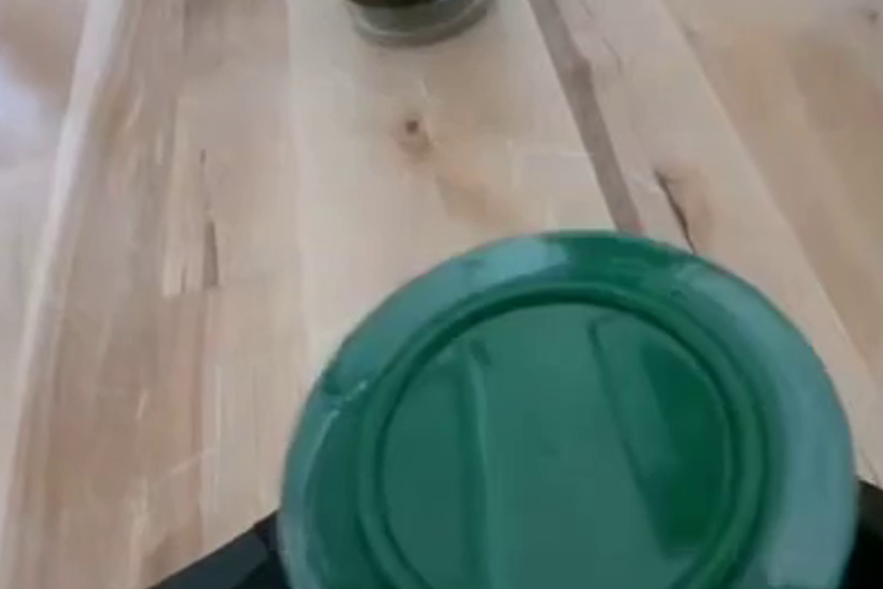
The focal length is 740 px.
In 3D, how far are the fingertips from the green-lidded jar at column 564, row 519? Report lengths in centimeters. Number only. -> 4.4
